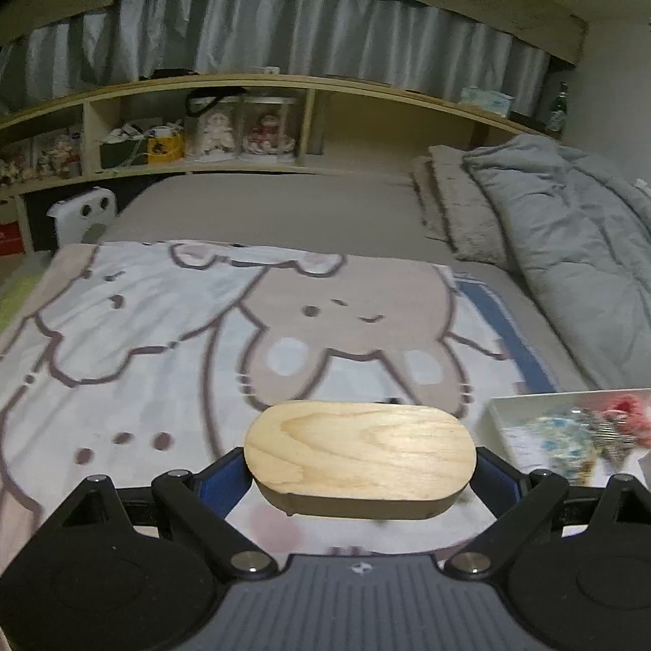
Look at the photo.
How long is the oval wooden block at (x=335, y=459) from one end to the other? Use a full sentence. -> The estimate for the length of the oval wooden block at (x=335, y=459) is 8.2 cm.
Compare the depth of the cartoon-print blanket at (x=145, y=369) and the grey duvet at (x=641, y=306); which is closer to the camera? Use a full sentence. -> In the depth comparison of the cartoon-print blanket at (x=145, y=369) and the grey duvet at (x=641, y=306), the closer one is the cartoon-print blanket.
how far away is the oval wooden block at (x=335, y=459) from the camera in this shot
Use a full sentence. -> The camera is separated from the oval wooden block at (x=335, y=459) by 12.5 cm.
